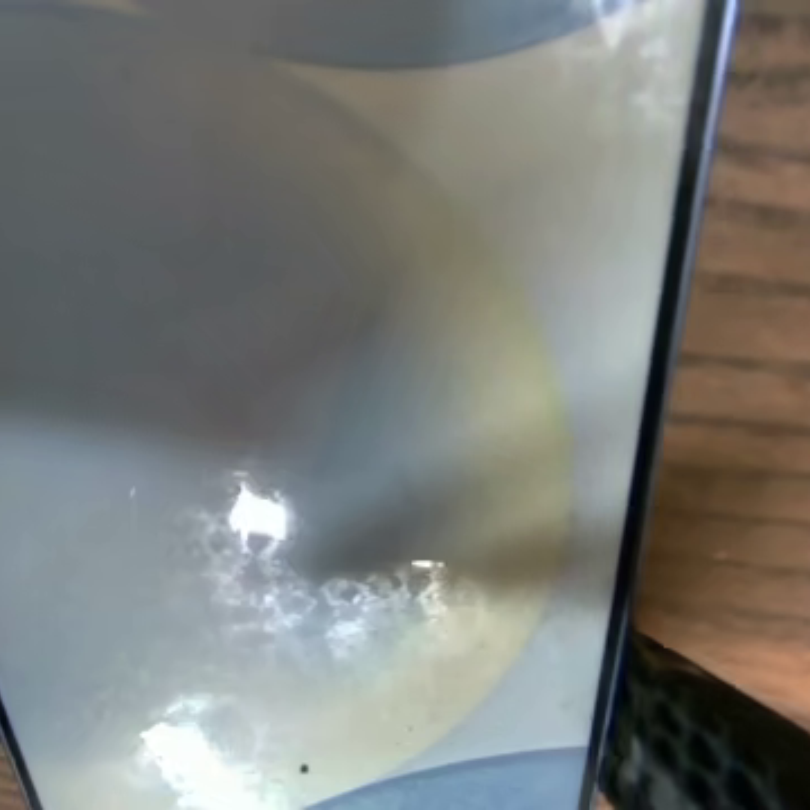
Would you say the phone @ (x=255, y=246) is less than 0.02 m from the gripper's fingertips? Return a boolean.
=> false
